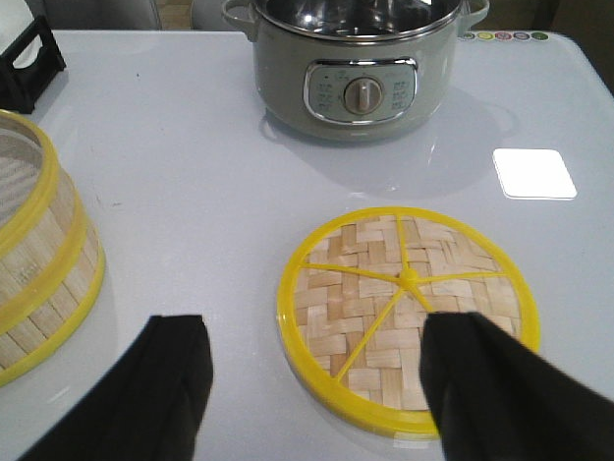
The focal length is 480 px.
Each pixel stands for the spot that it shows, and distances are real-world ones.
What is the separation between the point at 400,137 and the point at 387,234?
192 mm

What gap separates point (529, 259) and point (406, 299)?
6.19 inches

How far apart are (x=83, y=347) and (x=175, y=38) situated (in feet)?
1.747

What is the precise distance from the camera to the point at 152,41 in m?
0.758

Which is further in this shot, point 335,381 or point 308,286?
point 308,286

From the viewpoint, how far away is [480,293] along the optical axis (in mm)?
413

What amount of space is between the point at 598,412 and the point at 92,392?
82 mm

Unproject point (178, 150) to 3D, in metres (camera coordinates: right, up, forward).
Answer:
(-0.156, 0.096, 0.584)

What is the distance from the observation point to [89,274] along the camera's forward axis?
1.411 feet

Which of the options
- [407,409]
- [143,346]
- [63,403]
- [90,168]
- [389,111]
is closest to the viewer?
[143,346]

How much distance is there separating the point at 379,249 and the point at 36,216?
0.278 metres

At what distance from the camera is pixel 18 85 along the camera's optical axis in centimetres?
60.8

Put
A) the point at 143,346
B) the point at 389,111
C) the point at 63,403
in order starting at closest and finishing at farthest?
the point at 143,346, the point at 63,403, the point at 389,111

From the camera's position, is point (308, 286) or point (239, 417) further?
point (308, 286)

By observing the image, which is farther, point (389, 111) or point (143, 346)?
point (389, 111)

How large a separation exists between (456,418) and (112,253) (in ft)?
1.471

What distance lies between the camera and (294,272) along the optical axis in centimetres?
43.7

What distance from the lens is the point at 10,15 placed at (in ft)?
2.093

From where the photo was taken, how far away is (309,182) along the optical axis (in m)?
0.547

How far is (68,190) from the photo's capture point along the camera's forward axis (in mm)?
409

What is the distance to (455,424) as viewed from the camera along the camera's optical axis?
8.9 cm

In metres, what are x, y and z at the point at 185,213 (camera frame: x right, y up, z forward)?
(-0.130, 0.018, 0.515)

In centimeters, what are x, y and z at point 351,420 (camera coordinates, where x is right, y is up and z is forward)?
(3.3, -13.9, 36.2)
